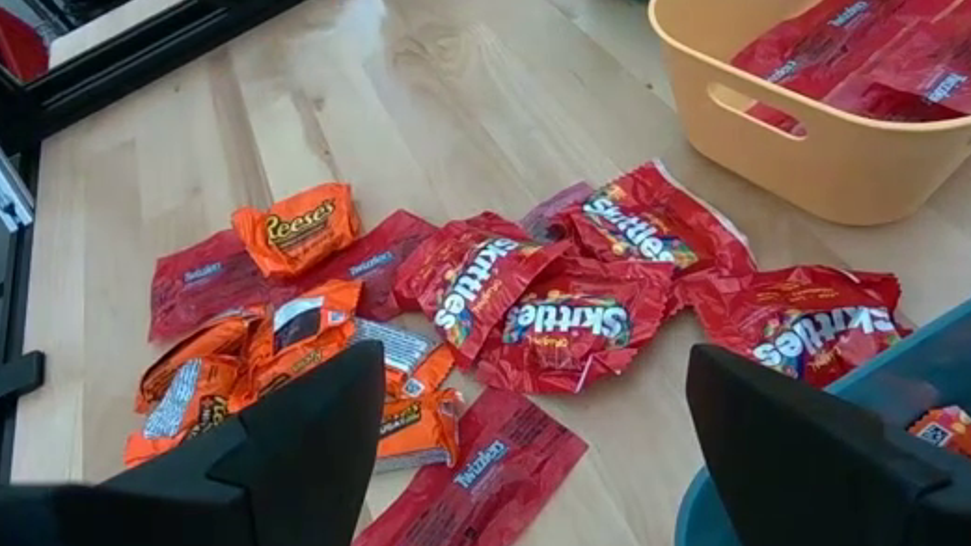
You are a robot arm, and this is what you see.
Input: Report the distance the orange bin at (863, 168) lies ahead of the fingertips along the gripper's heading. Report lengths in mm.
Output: 132 millimeters
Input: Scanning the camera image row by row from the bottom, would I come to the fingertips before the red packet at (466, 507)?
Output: no
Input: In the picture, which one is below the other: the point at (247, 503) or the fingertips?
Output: the point at (247, 503)
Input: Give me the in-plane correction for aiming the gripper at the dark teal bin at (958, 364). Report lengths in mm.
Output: 139 millimeters to the right, then 42 millimeters down
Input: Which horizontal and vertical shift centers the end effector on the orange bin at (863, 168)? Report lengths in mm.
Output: 135 millimeters to the right, then 6 millimeters up
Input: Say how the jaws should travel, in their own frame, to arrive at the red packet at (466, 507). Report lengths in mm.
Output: 18 millimeters to the left, then 125 millimeters down, then 98 millimeters forward
